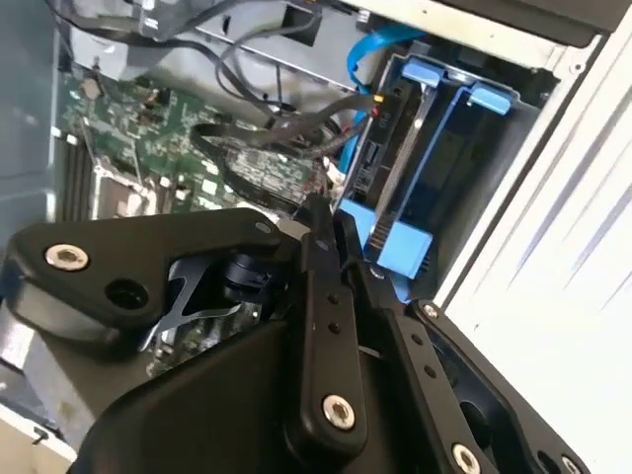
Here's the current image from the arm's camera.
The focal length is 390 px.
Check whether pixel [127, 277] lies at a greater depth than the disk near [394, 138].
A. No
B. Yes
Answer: A
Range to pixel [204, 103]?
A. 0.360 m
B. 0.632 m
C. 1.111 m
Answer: A
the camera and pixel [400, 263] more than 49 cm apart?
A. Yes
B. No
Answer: B
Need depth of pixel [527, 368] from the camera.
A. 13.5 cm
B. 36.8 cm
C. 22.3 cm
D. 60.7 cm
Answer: B
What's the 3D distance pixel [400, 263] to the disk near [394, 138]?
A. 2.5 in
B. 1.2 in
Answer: A
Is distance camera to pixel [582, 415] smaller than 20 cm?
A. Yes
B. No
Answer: B
